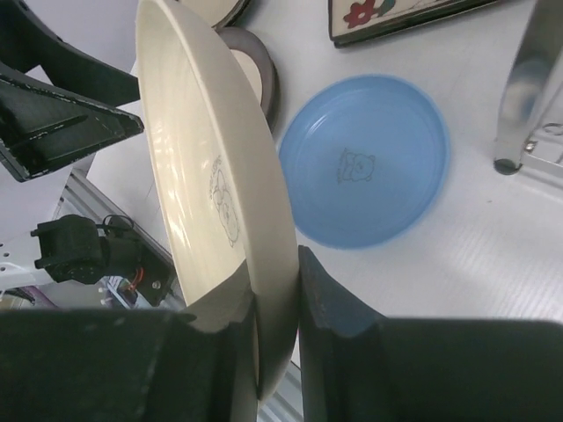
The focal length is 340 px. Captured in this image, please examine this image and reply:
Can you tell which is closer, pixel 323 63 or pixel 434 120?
pixel 434 120

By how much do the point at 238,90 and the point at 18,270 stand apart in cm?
46.8

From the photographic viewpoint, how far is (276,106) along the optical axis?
0.452 meters

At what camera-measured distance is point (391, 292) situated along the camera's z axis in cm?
36.0

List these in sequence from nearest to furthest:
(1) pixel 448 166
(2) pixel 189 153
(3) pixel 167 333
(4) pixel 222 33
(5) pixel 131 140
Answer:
(3) pixel 167 333 → (2) pixel 189 153 → (1) pixel 448 166 → (4) pixel 222 33 → (5) pixel 131 140

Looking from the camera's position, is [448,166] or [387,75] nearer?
[448,166]

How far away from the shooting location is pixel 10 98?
20.7 cm

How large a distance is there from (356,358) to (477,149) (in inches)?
14.19

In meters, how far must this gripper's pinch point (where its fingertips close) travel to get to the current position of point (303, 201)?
0.275

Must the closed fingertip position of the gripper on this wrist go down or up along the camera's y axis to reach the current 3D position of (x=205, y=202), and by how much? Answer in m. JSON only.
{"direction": "up", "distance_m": 0.026}

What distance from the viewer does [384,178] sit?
377 mm

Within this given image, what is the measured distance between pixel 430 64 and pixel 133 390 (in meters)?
0.427

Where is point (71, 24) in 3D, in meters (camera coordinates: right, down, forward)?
(-0.388, -0.352, 0.625)

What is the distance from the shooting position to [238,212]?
95 mm

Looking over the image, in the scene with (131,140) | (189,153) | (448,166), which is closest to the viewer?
(189,153)

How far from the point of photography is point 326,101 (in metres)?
0.416

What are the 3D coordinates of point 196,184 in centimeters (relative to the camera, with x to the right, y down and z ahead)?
(-5.5, -2.0, 22.0)

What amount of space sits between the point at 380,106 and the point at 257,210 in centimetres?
33.7

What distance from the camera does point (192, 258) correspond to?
23.8cm

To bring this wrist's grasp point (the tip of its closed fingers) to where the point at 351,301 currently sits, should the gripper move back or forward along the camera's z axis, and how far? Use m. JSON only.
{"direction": "back", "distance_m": 0.063}

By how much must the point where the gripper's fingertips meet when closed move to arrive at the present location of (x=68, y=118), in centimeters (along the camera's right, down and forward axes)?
(-14.0, -8.2, 7.4)

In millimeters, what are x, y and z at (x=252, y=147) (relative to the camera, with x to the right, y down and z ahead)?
(-9, -20, 100)

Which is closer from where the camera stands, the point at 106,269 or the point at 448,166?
the point at 448,166

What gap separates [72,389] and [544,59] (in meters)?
0.237

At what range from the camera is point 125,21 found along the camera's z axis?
688 millimetres

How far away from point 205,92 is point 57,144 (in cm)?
18.7

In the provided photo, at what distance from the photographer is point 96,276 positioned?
19.52 inches
